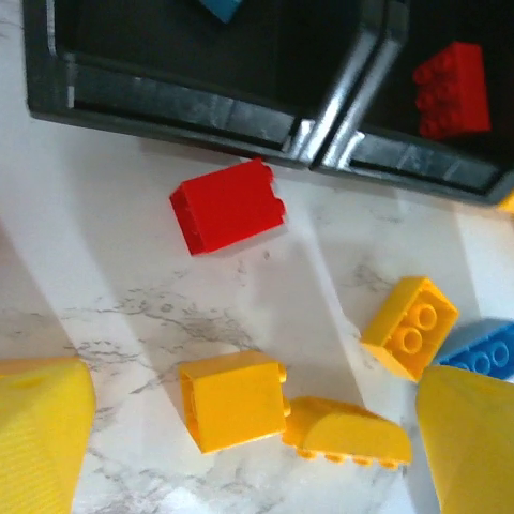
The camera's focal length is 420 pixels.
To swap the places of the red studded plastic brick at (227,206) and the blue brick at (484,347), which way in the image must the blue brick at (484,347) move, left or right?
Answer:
left
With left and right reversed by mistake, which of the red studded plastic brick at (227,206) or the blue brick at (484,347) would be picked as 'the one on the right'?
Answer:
the red studded plastic brick
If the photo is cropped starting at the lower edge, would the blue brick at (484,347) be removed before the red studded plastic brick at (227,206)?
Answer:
yes
